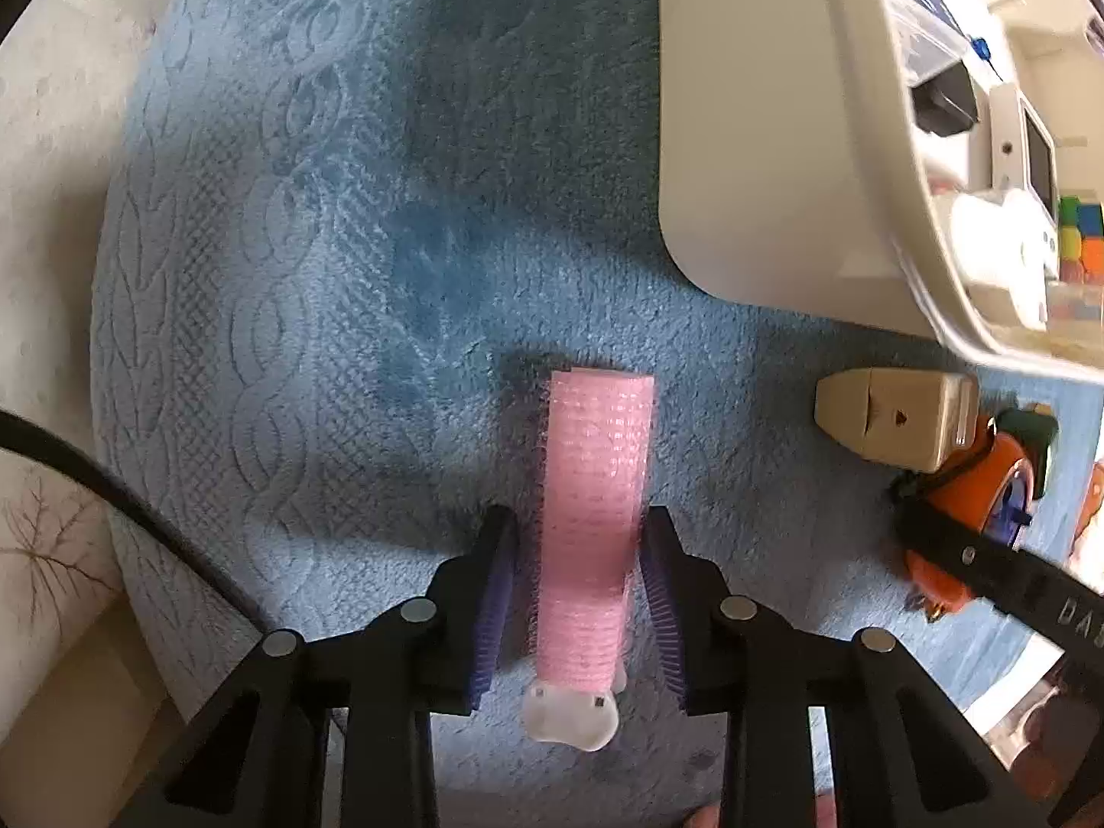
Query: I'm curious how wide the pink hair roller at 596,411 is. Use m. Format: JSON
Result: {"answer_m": 0.023}
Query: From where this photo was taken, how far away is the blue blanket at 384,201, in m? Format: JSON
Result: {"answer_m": 0.099}
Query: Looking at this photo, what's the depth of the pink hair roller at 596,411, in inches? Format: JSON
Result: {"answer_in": 4.1}
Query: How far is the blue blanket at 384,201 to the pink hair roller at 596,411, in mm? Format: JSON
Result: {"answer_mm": 72}
